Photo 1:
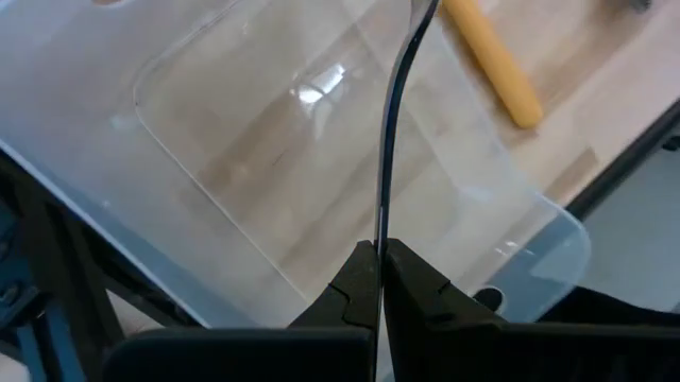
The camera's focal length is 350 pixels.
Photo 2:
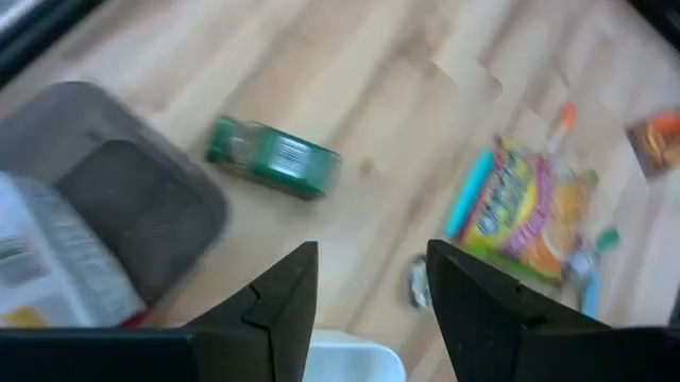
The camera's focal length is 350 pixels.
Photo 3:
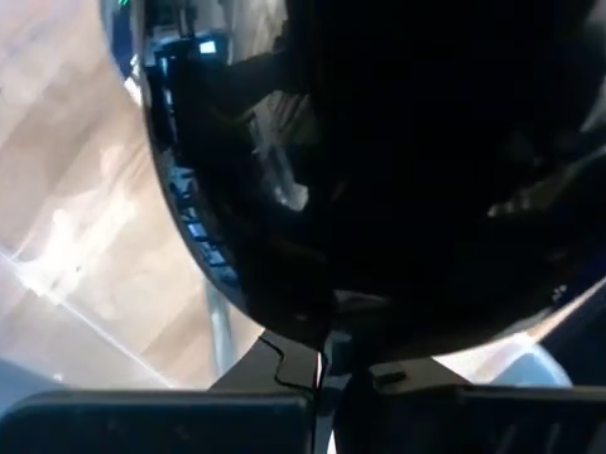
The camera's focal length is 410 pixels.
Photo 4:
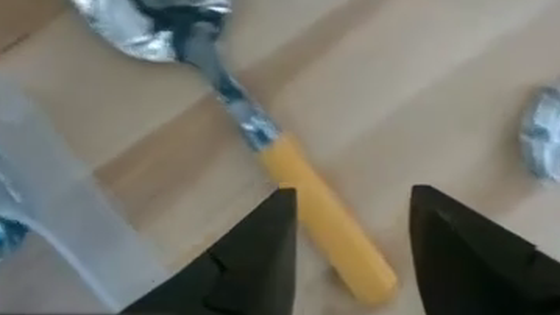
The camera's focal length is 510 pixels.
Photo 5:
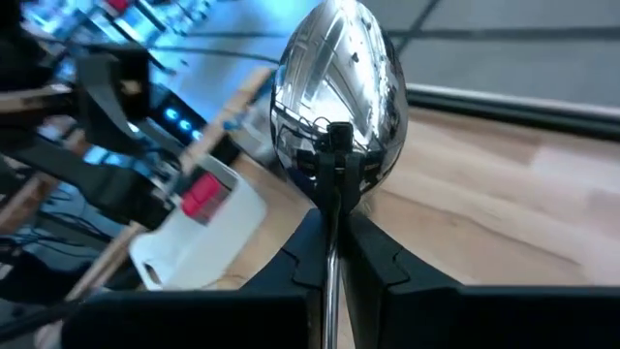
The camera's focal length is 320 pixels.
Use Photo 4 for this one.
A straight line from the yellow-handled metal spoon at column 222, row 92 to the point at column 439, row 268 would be 10 cm long.
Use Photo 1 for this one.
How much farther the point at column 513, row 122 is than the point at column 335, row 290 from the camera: 14 cm.
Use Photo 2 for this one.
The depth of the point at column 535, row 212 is 35 cm.
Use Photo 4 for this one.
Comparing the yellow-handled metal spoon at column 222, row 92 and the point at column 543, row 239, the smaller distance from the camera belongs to the yellow-handled metal spoon at column 222, row 92.
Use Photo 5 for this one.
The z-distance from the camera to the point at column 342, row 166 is 9 cm.
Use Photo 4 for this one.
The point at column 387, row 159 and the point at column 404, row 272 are 6 cm apart.
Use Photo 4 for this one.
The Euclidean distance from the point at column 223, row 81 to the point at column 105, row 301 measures 9 cm.
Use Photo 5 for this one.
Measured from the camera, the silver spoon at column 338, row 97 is 9 cm away.
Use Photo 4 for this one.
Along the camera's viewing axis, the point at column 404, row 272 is 22 cm out.
